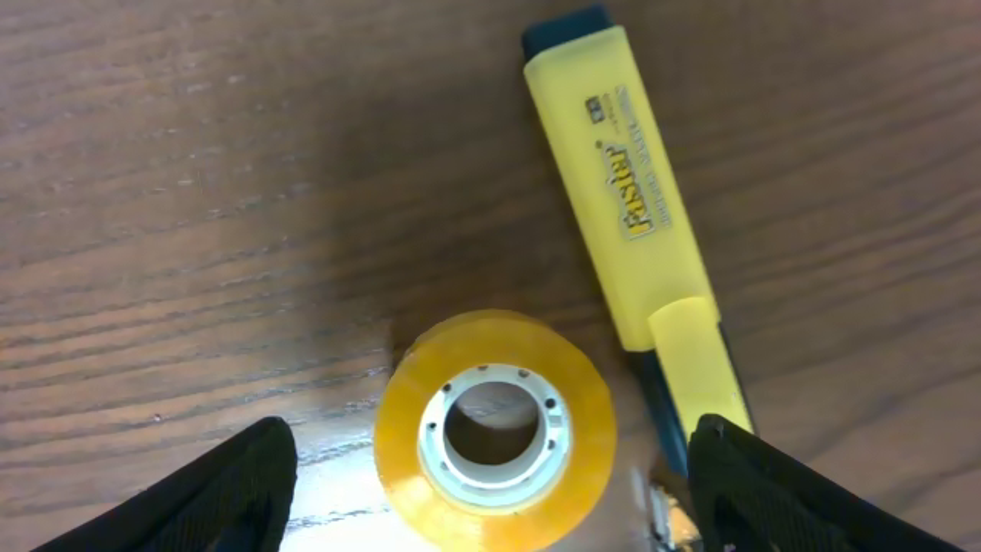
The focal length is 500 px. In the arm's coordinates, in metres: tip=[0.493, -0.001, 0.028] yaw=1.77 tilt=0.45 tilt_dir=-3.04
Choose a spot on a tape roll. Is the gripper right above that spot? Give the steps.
Tape roll: at (479, 506)
Spot straight below the gripper: (479, 409)
Error right in the image ≈ -0.001 m
Error up in the image ≈ -0.018 m
Image right, in the arm's axes = (cos(yaw), sin(yaw)) = (cos(1.77), sin(1.77)) = (-0.198, 0.980)
Image up, in the arm's axes = (-sin(yaw), cos(yaw)) = (-0.980, -0.198)
Move = error right · image right + error up · image up = -0.001 · (-0.198, 0.980) + (-0.018) · (-0.980, -0.198) = (0.018, 0.003) m
New position = tip + move = (0.493, -0.001) + (0.018, 0.003) = (0.511, 0.002) m
Distance to move = √(0.018² + 0.003²) = 0.018 m
Lined up (within 0.02 m)? 0.018 < 0.02, so yes
